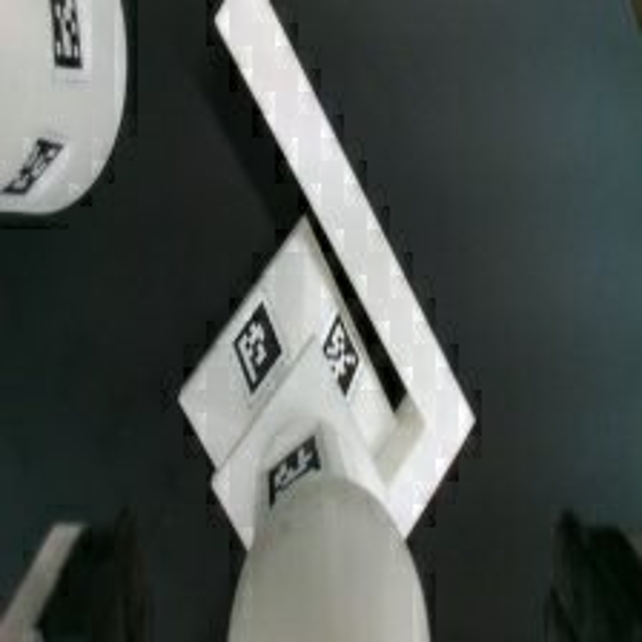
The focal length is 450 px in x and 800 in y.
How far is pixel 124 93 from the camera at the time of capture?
220 millimetres

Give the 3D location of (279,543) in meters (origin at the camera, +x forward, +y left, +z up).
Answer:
(0.125, 0.013, -0.035)

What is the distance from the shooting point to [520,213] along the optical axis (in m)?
0.265

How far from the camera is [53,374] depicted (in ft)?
0.761

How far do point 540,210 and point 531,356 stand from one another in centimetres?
5.0

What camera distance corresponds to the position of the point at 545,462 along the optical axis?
0.953 feet

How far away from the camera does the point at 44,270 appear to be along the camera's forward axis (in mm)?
225

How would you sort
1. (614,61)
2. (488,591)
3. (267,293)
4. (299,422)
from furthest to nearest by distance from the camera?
(488,591) > (614,61) > (267,293) > (299,422)

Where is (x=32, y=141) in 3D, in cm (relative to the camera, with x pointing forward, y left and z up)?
(16.2, 10.5, 3.5)

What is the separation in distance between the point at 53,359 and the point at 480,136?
23.7 centimetres

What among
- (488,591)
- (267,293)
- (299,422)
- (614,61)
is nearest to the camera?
(299,422)

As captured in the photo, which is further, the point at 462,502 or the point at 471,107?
the point at 462,502

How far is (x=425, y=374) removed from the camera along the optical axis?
0.771ft

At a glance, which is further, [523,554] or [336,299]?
[523,554]

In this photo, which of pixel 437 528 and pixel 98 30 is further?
pixel 437 528

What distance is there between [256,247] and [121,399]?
0.275 feet

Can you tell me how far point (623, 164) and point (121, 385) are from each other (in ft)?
0.972

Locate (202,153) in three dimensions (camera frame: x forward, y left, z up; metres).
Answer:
(0.230, 0.063, 0.046)

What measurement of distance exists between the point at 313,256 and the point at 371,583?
13.4 centimetres

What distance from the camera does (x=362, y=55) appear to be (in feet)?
0.778

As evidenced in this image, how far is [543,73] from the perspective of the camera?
25.6 cm

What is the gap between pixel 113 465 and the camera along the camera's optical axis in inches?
9.59

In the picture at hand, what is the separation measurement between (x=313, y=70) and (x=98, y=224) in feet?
0.382
